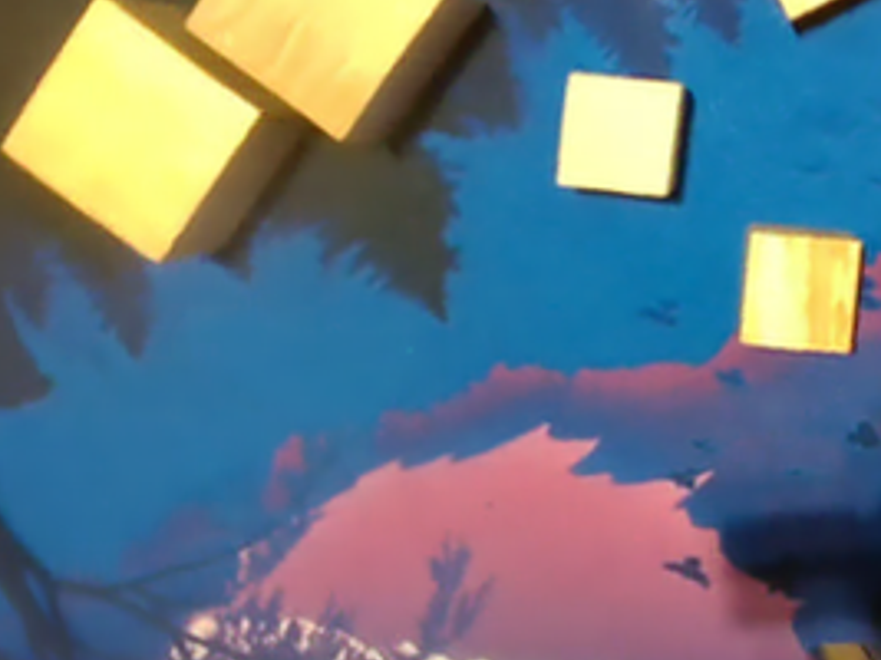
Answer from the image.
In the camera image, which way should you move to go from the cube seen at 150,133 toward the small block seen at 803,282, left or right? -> right
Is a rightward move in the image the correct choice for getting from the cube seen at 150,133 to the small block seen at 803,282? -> yes
